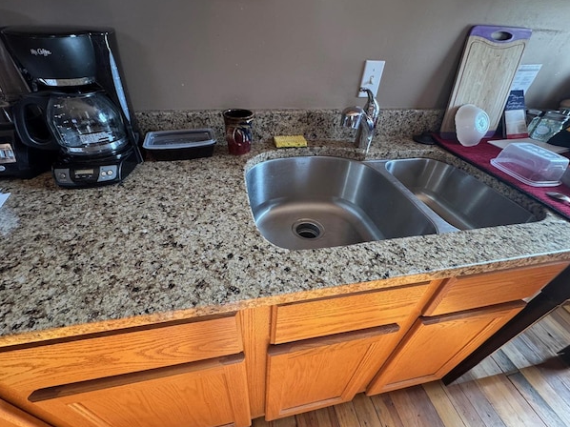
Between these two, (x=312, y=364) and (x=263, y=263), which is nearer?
(x=263, y=263)

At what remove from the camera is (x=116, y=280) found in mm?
470

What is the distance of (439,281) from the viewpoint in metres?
0.63

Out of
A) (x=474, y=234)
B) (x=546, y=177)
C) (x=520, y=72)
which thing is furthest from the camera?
(x=520, y=72)

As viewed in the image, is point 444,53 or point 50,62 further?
point 444,53

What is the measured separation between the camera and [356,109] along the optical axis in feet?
2.92

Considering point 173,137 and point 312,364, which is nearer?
point 312,364

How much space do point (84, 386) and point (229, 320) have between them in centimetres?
33

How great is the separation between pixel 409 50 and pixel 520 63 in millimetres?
485

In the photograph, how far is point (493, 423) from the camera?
1.11m

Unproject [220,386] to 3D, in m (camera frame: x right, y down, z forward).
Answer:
(-0.17, 0.44, 0.69)

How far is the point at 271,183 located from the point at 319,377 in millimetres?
650

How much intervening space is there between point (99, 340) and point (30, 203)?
404mm

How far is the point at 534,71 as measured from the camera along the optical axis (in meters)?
1.09

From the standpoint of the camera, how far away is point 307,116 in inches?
38.8

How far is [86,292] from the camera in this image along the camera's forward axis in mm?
449

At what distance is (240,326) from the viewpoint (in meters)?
0.57

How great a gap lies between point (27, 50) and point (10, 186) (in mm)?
352

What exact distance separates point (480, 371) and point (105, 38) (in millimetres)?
1866

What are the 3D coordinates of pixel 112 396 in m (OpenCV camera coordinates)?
(-0.38, 0.40, 0.59)

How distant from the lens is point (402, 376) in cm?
101

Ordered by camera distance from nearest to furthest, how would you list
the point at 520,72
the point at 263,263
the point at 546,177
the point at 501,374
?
1. the point at 263,263
2. the point at 546,177
3. the point at 520,72
4. the point at 501,374

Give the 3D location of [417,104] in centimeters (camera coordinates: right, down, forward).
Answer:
(53, -44, 107)
